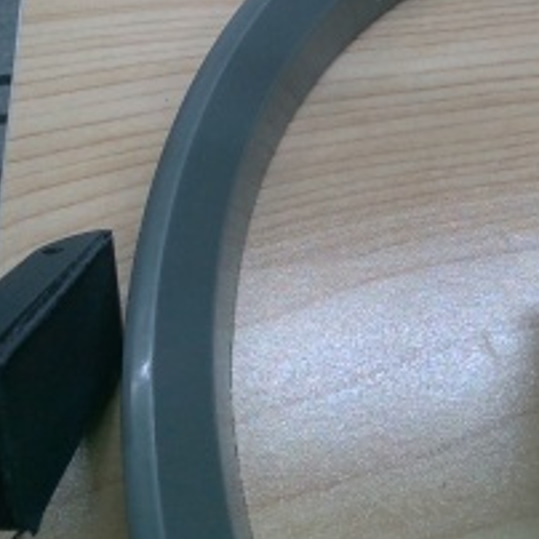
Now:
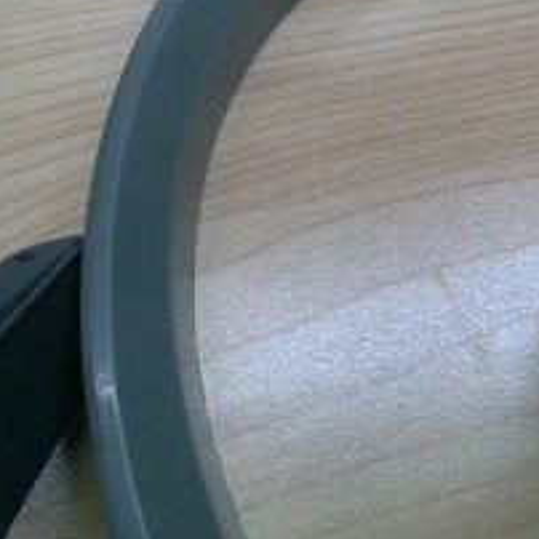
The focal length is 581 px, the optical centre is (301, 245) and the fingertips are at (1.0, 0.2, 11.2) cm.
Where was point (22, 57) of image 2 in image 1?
[71, 86]
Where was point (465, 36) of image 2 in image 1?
[521, 88]
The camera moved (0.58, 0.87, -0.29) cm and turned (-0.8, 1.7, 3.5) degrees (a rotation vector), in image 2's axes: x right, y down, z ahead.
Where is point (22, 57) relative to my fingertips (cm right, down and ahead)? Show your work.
Same point in image 1: (71, 86)
Lens distortion: small
Corrected for the turn = (71, 86) rotated by (0.8, -1.7, -3.5) degrees = (40, 90)
Parallax in y = 90 - 57 = 33 px
Pixels from centre = 90 - 245 = -155 px
Depth = (focal length * move down - pixels from centre * move ahead) / parallax = (581 * 0.87 - (-155) * (-0.29)) / 33 = (505.47 - 44.95) / 33 = 460.52 / 33 = 14.0 cm
Right of the camera = (x - centre x) * depth / focal length = (22 - 301) * 14.0 / 581 = -6.7 cm
Down from the camera = (y - centre y) * depth / focal length = (57 - 245) * 14.0 / 581 = -4.5 cm
Offset = (right, down, depth) - fingertips = (-6.7, -4.5, 14.0) - (1.0, 0.2, 11.2) = (-7.7, -4.7, 2.8) cm
Between the fingers? no
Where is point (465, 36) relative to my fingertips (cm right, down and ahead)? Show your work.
Same point in image 1: (521, 88)
Lens distortion: small
Corrected for the turn = (521, 88) rotated by (0.8, -1.7, -3.5) degrees = (492, 68)
Parallax in y = 68 - 36 = 32 px
Pixels from centre = 68 - 245 = -177 px
Depth = (focal length * move down - pixels from centre * move ahead) / parallax = (581 * 0.87 - (-177) * (-0.29)) / 32 = (505.47 - 51.33) / 32 = 454.14 / 32 = 14.2 cm
Right of the camera = (x - centre x) * depth / focal length = (465 - 301) * 14.2 / 581 = 4.0 cm
Down from the camera = (y - centre y) * depth / focal length = (36 - 245) * 14.2 / 581 = -5.1 cm
Offset = (right, down, depth) - fingertips = (4.0, -5.1, 14.2) - (1.0, 0.2, 11.2) = (3.0, -5.3, 3.0) cm
Between the fingers? no
